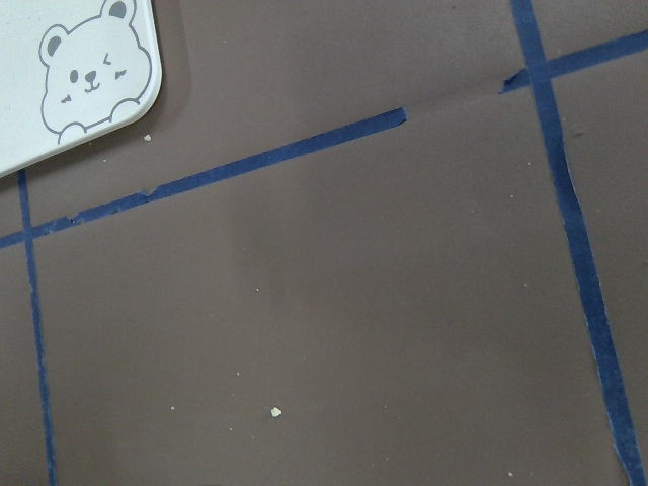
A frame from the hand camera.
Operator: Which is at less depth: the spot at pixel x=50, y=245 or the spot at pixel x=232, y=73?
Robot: The spot at pixel x=232, y=73.
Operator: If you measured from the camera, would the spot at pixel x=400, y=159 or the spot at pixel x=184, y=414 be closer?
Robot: The spot at pixel x=400, y=159.
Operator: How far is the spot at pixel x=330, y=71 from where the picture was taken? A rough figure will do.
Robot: ~294mm.
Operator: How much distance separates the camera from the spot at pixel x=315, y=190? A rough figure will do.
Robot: ~294mm.
